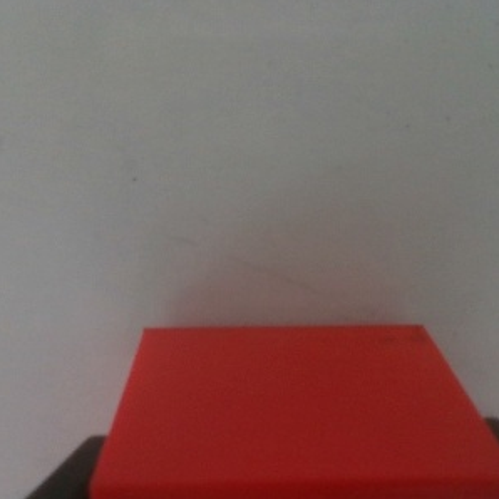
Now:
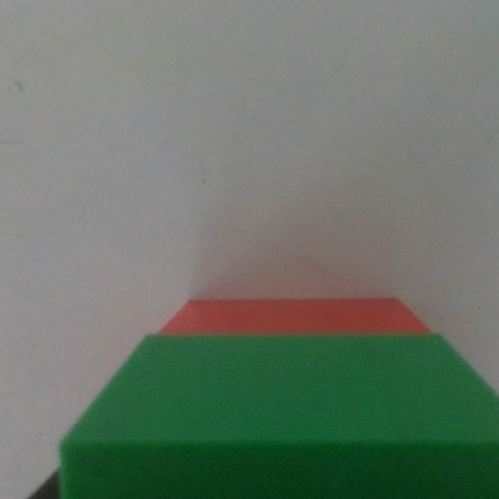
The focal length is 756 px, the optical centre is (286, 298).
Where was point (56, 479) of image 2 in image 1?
on the gripper
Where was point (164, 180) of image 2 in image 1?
[84, 180]
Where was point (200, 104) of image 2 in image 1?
[122, 74]
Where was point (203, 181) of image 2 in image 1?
[137, 179]
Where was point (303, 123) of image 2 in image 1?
[267, 92]
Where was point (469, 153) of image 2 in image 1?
[488, 120]
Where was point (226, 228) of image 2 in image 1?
[174, 239]
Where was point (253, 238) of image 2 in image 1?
[211, 250]
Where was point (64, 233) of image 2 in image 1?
out of view
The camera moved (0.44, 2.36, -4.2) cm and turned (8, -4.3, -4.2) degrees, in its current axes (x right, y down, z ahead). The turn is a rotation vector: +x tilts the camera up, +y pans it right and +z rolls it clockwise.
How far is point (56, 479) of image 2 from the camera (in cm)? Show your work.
Match in image 1: it moves with the camera, so can't triangulate
Depth ~ 10.1 cm
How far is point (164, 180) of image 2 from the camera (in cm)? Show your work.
Match in image 1: (84, 180)
Lens distortion: small
Without the rotation = (84, 180) rotated by (-8, 4.3, 4.2) degrees = (151, 276)
Parallax in y = 276 - 180 = 96 px
Pixels from centre = 276 - 298 = -22 px
Depth = (focal length * move down - pixels from centre * move ahead) / parallax = (756 * 2.36 - (-22) * (-4.2)) / 96 = (1784.16 - 92.4) / 96 = 1691.76 / 96 = 17.6 cm
